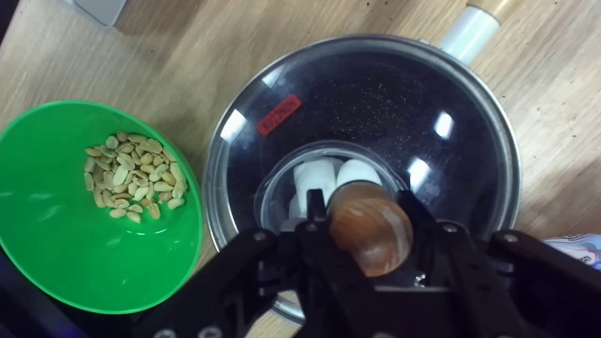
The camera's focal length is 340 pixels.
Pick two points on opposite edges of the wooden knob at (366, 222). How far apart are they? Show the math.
Real span ≈ 4.2 cm
Edge pixels: (338, 189), (400, 263)
Apparent span = √((400 − 338)² + (263 − 189)²) = 97 px
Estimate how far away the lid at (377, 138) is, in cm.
17.5
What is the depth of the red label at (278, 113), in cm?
19.0
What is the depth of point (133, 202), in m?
0.290
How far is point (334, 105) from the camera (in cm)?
18.3
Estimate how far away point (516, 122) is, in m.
0.256
